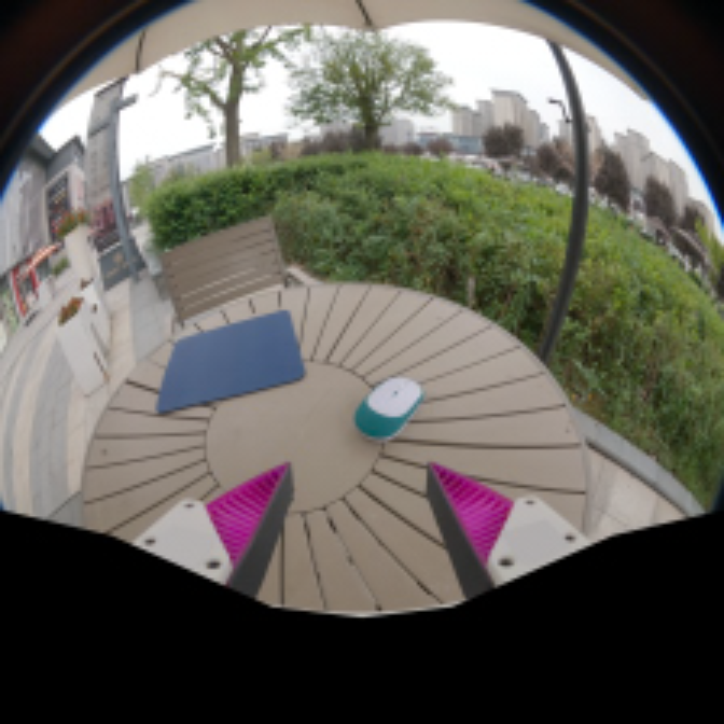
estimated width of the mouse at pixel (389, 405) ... 2.0 in
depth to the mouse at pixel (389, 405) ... 13.0 in
